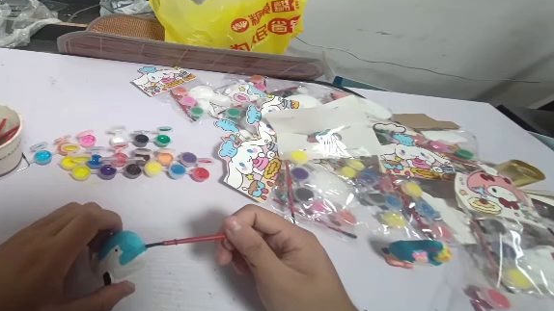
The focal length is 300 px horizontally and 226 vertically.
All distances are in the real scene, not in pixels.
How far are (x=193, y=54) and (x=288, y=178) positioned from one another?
0.253 metres

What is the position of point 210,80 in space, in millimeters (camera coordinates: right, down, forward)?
(-87, -143, 454)

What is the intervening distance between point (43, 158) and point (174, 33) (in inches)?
15.51

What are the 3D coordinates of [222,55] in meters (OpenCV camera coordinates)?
(-0.064, -0.186, 0.427)

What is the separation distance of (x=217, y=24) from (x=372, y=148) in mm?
364

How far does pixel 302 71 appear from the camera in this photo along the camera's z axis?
532 millimetres

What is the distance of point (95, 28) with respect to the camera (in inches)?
20.26

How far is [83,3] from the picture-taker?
638mm

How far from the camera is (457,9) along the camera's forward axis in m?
1.164

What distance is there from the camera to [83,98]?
13.33 inches

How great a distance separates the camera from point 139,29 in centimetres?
56.7

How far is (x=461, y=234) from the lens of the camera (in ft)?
1.441

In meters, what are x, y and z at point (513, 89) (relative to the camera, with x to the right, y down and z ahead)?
(0.959, -0.420, 1.777)

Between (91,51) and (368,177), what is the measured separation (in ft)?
1.372

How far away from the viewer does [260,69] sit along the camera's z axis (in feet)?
1.617

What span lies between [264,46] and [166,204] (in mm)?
504

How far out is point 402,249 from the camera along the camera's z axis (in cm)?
37.2

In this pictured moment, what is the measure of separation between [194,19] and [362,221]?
453 millimetres
